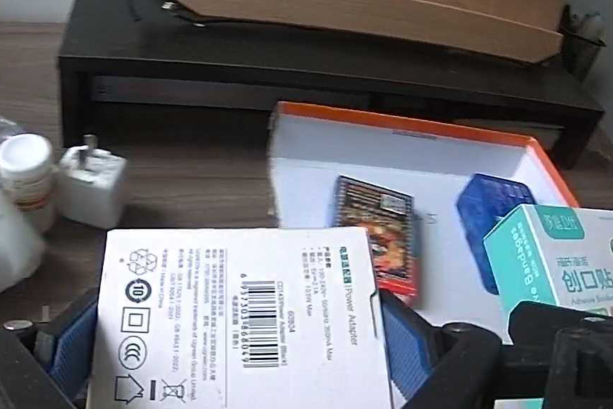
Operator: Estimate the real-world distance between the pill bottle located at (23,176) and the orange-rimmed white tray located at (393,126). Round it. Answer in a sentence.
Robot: It's about 26 cm.
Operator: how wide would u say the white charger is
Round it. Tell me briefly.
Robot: 4 cm
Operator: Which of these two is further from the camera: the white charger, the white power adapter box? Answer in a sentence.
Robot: It would be the white charger.
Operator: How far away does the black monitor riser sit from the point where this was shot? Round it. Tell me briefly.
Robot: Somewhere near 37 cm.
